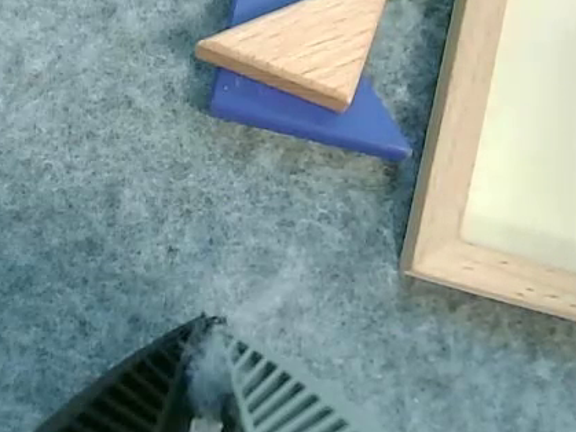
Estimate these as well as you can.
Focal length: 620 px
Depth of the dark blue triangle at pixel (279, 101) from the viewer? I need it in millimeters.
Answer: ~138 mm
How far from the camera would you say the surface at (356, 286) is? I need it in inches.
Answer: ~5.7 in
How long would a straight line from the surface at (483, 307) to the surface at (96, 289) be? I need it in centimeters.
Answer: ~8.9 cm
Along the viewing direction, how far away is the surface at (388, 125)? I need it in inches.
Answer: ~5.6 in
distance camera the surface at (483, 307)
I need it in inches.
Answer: ~5.8 in
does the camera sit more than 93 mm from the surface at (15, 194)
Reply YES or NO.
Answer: YES
